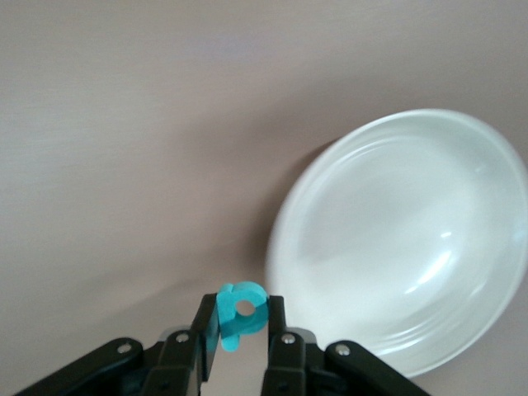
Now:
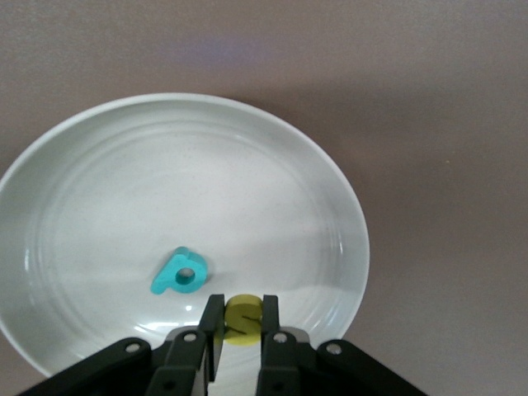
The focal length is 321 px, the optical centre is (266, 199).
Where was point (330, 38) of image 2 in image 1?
[454, 49]
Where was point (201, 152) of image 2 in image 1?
[390, 156]
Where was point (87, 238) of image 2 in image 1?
[322, 247]
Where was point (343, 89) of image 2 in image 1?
[470, 81]
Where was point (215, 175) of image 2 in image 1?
[401, 170]
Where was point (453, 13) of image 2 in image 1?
out of view
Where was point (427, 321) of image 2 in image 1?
out of view
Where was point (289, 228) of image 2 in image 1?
[459, 195]
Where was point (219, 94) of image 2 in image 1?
[390, 112]
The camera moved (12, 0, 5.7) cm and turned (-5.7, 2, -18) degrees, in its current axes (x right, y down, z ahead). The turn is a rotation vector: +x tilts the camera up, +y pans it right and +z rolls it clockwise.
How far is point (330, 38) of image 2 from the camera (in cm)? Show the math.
Match in image 1: (454, 49)
Lens distortion: small
Corrected for the turn = (454, 49) rotated by (5.7, -2, 18) degrees = (490, 79)
Disparity in x = 490 - 330 = 160 px
Pixels from centre = 490 - 266 = 224 px
Depth = (focal length * move right - pixels from centre * move ahead) / disparity = (321 * 12 - 224 * 5.7) / 160 = (3852 - 1276.8) / 160 = 2575.2 / 160 = 16.1 cm
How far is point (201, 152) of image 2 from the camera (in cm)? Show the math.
Match in image 1: (390, 156)
Lens distortion: small
Corrected for the turn = (390, 156) rotated by (5.7, -2, 18) degrees = (391, 163)
Disparity in x = 391 - 201 = 190 px
Pixels from centre = 391 - 266 = 125 px
Depth = (focal length * move right - pixels from centre * move ahead) / disparity = (321 * 12 - 125 * 5.7) / 190 = (3852 - 712.5) / 190 = 3139.5 / 190 = 16.5 cm
